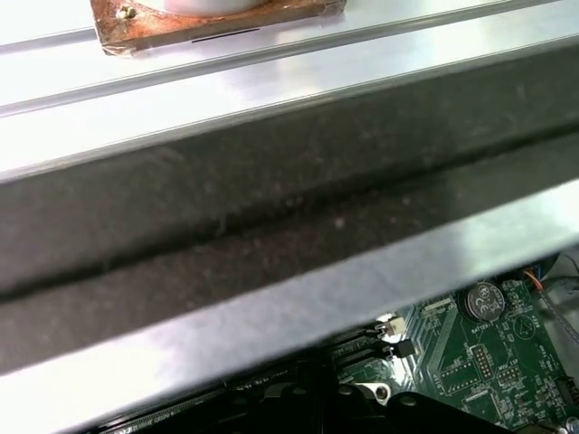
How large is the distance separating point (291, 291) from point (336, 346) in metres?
0.153

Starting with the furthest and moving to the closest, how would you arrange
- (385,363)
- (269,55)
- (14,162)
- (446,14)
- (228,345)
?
(446,14) > (269,55) > (14,162) > (385,363) > (228,345)

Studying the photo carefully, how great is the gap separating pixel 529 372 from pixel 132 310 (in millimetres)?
215

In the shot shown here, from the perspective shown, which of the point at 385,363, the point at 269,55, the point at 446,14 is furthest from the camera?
the point at 446,14

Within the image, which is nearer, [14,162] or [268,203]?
[268,203]

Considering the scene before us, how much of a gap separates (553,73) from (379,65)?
0.228m

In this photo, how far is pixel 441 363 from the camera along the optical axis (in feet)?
0.576

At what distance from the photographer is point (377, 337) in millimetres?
167

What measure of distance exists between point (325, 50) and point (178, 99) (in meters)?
0.101

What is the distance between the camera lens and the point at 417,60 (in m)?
0.244

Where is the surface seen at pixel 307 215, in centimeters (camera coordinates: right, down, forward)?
(0.2, -0.1, 2.9)

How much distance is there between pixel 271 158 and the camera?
2.8 cm

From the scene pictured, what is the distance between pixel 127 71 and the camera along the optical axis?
0.215 metres

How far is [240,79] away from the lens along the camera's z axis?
22.5 centimetres

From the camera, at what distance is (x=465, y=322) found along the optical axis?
0.597 ft

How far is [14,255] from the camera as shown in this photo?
0.025 metres

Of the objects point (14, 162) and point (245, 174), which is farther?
point (14, 162)

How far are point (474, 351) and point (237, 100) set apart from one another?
0.193 m

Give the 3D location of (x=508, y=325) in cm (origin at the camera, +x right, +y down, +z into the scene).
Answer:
(11.5, 5.4, 18.4)

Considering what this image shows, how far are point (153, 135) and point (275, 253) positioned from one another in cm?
20.7

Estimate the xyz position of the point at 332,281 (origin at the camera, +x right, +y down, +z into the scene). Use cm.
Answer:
(0.4, 0.5, 2.9)

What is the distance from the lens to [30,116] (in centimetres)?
20.5

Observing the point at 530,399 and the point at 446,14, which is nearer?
the point at 530,399
